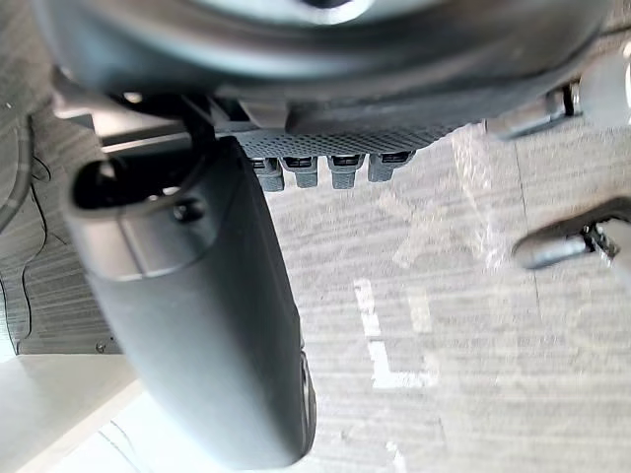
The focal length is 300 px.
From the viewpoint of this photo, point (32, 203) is 1062mm away.
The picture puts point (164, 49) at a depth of 43mm.
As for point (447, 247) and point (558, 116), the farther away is point (447, 247).
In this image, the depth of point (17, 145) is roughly 1016mm.
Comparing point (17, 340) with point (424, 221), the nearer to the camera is point (424, 221).
